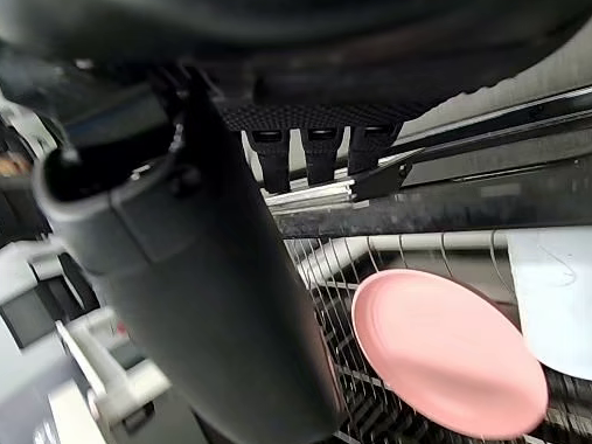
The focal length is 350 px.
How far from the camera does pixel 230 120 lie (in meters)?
0.07

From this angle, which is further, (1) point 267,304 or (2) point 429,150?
(2) point 429,150

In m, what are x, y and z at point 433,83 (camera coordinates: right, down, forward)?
(0.022, -0.022, 0.058)

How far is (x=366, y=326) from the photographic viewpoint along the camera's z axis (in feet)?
1.38

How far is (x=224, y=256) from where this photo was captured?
0.186 feet

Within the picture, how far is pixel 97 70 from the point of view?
0.05 m

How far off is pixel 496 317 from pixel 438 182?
224 mm

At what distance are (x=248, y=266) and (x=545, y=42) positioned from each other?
0.181 feet

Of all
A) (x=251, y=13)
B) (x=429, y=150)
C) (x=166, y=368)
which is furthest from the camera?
(x=429, y=150)

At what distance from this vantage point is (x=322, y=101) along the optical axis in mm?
63

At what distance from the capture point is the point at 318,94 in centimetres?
6.1

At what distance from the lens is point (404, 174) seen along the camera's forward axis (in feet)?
0.48

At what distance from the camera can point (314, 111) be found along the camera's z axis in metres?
0.07

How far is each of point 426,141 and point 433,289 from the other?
185mm

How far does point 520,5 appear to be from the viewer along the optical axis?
45mm

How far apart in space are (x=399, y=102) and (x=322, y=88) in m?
0.01

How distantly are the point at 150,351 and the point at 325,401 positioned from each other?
0.04 metres

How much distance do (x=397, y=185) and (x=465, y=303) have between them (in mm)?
237

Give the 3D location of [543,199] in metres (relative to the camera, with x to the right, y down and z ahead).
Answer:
(0.077, -0.007, 0.110)

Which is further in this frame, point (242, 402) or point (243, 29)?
point (242, 402)

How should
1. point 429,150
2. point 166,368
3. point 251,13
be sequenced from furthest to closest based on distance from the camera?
point 429,150 > point 166,368 > point 251,13

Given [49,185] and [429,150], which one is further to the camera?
[429,150]

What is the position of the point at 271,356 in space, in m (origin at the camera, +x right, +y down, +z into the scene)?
(-0.005, 0.026, 0.066)
